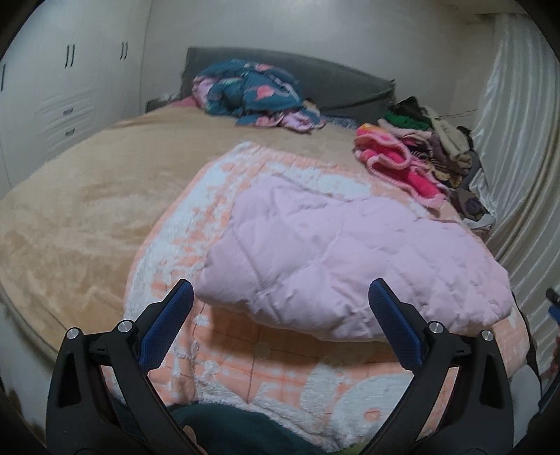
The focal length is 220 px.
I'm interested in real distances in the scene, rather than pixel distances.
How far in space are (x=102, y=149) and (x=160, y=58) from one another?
2.126 meters

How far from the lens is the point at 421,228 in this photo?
34.6 cm

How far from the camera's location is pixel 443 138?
4.539 feet

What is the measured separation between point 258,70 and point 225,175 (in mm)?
1206

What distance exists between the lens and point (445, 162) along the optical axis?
1447 millimetres

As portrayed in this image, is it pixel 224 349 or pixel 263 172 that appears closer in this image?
pixel 224 349

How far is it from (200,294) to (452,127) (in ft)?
7.885

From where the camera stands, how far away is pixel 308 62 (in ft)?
5.557

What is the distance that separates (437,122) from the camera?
1.474 metres

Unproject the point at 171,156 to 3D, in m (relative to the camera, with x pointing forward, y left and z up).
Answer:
(0.641, 0.368, 0.226)

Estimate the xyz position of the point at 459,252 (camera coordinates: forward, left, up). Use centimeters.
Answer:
(29.9, -33.9, -5.6)

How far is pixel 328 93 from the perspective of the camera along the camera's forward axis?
179.4cm

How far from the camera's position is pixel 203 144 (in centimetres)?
78.2

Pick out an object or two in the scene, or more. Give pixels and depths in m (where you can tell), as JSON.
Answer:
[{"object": "orange-and-white cloud blanket", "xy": [280, 377], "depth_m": 0.208}, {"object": "pink quilted jacket", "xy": [350, 259], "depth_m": 0.234}, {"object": "tan bed cover", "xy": [87, 209]}]

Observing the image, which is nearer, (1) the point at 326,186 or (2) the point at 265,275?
(2) the point at 265,275

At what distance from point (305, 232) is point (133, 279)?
25.3 cm

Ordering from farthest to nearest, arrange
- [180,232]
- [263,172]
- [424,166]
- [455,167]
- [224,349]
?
[455,167]
[424,166]
[263,172]
[180,232]
[224,349]

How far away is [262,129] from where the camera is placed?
1108 millimetres
